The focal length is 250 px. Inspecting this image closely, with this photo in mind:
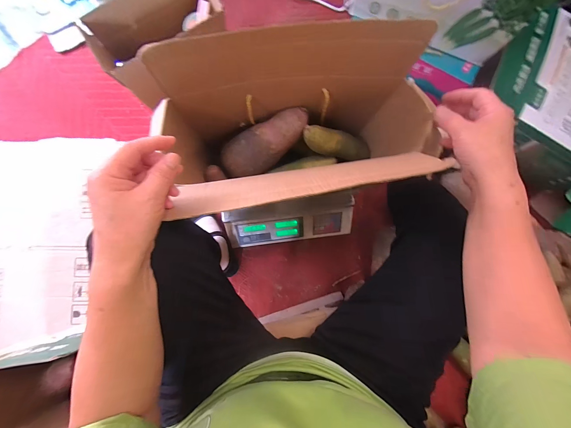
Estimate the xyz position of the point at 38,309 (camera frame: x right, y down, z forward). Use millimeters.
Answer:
(-778, 300, 784)

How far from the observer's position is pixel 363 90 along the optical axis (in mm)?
413

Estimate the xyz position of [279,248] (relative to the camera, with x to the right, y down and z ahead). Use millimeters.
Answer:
(-17, 99, 710)

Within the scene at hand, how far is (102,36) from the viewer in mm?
546

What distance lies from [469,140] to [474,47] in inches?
18.42

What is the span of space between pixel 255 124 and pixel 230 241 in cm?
34.0

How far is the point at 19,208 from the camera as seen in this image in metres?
0.758

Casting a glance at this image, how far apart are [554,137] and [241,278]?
82.3 centimetres

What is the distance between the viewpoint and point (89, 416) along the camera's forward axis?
0.243 meters

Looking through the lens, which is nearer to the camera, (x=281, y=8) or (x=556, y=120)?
(x=556, y=120)

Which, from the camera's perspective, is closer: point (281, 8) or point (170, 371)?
point (170, 371)

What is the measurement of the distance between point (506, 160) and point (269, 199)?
0.259 m

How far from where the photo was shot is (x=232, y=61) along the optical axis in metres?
0.354

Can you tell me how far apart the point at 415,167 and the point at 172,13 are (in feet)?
2.117

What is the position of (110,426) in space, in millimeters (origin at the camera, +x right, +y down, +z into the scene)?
(-168, 203, 238)

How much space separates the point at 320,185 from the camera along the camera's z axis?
284 mm

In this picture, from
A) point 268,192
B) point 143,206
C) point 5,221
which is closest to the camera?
point 143,206

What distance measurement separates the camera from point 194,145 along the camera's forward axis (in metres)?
0.454

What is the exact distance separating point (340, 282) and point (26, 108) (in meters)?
1.062

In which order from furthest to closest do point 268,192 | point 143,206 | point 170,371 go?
point 170,371 → point 268,192 → point 143,206

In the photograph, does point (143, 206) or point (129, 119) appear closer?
point (143, 206)

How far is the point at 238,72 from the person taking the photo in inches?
14.68

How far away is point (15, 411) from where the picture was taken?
569mm
